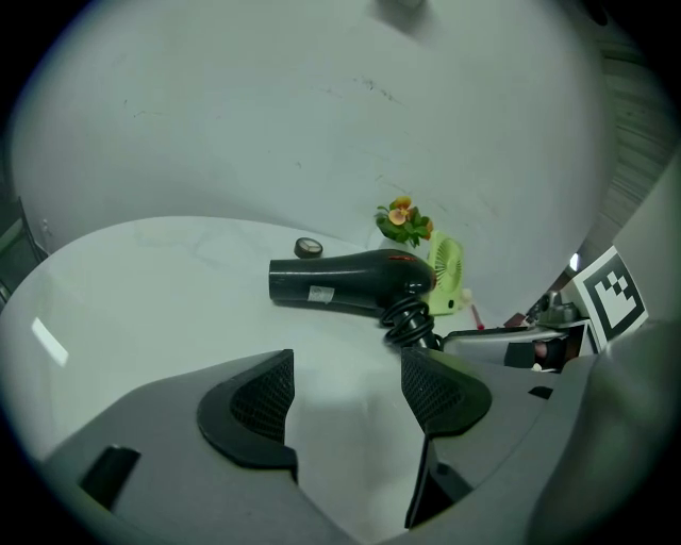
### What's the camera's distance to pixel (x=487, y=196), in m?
roughly 0.325 m

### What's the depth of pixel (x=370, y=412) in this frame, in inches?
roughly 5.0 in

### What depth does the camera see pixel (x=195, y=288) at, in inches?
roughly 5.7 in

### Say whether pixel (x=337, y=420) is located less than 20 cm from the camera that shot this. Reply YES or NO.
YES

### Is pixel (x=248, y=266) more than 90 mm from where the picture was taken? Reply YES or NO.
YES

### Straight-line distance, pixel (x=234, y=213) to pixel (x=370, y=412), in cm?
roughly 40.1 cm

